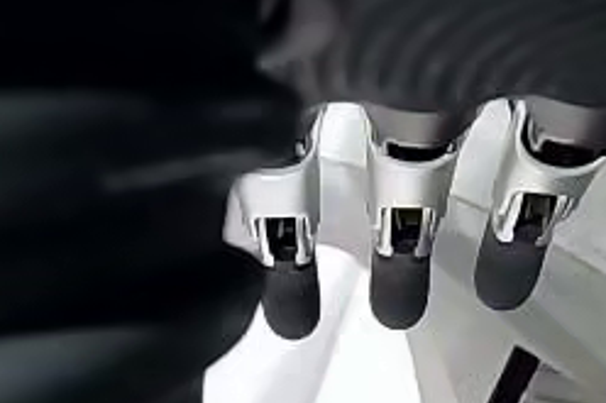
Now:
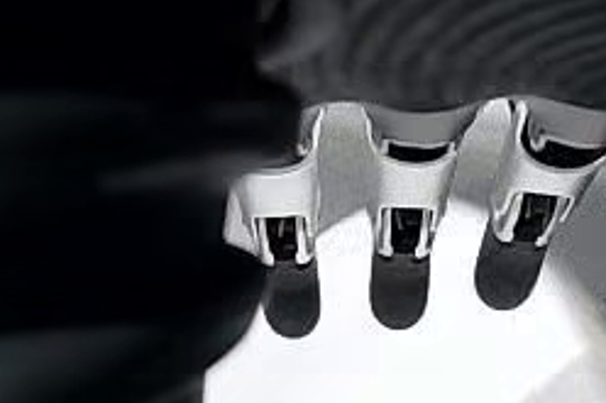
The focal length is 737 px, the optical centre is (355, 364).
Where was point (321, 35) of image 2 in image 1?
on the gripper
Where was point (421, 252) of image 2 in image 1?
on the gripper
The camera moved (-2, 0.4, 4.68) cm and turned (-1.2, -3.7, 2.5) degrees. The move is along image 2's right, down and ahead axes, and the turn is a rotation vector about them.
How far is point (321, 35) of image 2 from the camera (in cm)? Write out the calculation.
Match in image 1: it moves with the camera, so can't triangulate
Estimated depth ≈ 6.2 cm
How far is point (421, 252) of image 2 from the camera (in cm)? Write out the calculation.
Match in image 1: it moves with the camera, so can't triangulate
Estimated depth ≈ 14.5 cm
